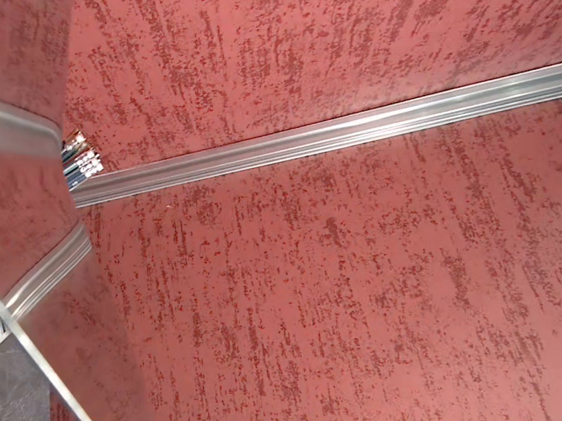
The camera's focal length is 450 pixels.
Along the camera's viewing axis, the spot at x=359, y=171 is 76.0 cm out.
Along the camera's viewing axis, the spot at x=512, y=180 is 75.9 cm out.
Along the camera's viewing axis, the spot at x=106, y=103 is 56.6 cm out.
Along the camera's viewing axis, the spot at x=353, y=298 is 69.3 cm out.
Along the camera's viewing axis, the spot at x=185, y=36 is 50.7 cm out.
